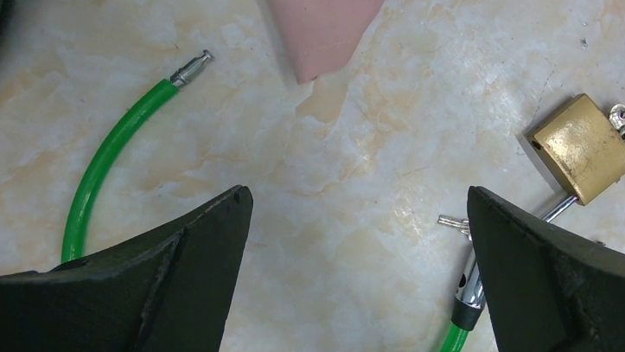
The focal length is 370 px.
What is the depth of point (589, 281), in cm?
7.1
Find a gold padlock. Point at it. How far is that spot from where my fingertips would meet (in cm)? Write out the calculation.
Where the fingertips would meet: at (358, 197), depth ≈ 14.9 cm
Gold padlock: at (577, 144), depth ≈ 26.3 cm
Ahead = object depth - fingertip depth = 26.3 - 14.9 = 11.4 cm
Right of the fingertips ≈ 15.6 cm
Down from the fingertips ≈ -2.3 cm
Distance = sqrt(ahead^2 + right^2 + down^2) = sqrt(11.4^2 + 15.6^2 + (-2.3)^2) = 19.5 cm
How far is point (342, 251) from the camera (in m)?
0.28
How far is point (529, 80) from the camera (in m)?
0.28
